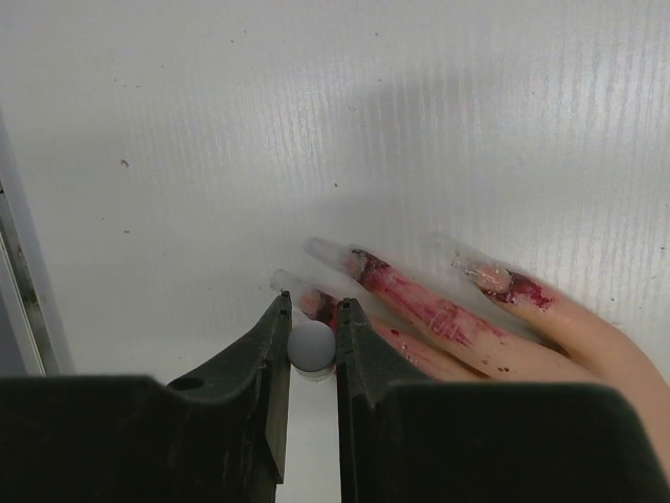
**Give the range difference of the point at 329,205 relative to the point at 148,474. [centimeters] Return JSON.**
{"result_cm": 12.4}

**Give the range difference of the point at 432,261 relative to the point at 549,468. [centimeters] Return JSON.**
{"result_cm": 13.7}

**i need the depth for the point at 476,245
[centimeters] Return JSON.**
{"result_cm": 16.5}

**For this image, determine the depth of the point at 137,133. [centimeters] Return JSON.**
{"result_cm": 16.2}

**The point at 632,342 is how far from the camera? [centimeters] Return JSON.**
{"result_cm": 15.8}

